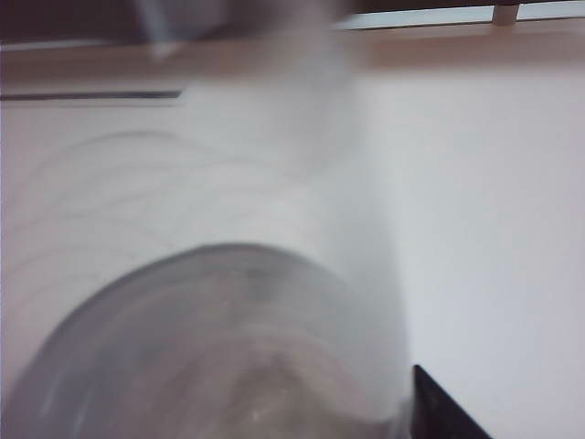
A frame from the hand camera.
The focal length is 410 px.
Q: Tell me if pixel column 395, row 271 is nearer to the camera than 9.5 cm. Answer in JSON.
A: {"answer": false}
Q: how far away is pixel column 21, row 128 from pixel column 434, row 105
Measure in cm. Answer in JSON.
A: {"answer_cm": 39.4}
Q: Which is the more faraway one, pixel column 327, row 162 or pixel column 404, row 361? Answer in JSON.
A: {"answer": "pixel column 327, row 162"}
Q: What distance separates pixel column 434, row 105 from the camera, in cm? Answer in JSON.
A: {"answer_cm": 34.9}
